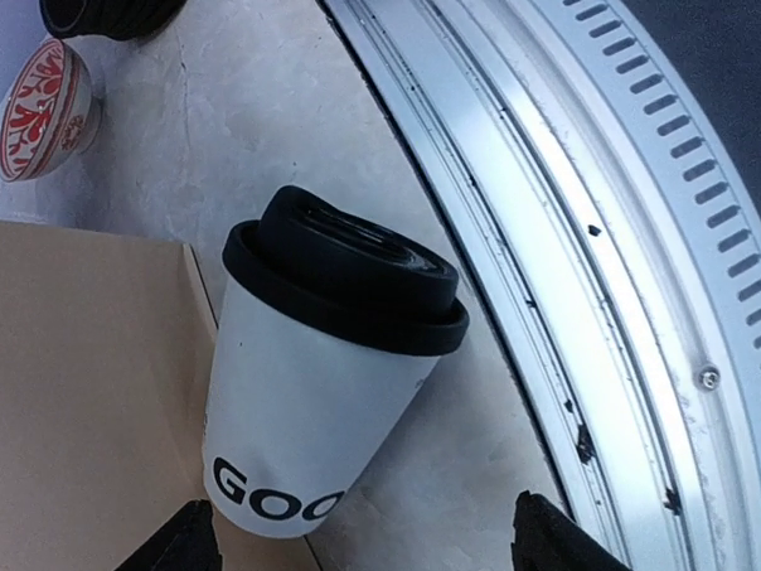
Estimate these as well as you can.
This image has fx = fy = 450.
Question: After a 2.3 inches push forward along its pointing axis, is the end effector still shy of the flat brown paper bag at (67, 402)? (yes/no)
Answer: No.

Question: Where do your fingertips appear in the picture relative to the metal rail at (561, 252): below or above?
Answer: Below.

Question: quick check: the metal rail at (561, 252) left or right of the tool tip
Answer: Right.

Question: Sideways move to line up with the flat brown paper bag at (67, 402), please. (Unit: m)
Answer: 0.11 meters left.

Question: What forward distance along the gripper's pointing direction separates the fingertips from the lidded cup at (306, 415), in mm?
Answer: 46 millimeters.

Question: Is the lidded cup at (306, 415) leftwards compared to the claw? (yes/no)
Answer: Yes.

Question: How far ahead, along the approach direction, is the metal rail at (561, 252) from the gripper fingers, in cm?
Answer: 10 centimeters.

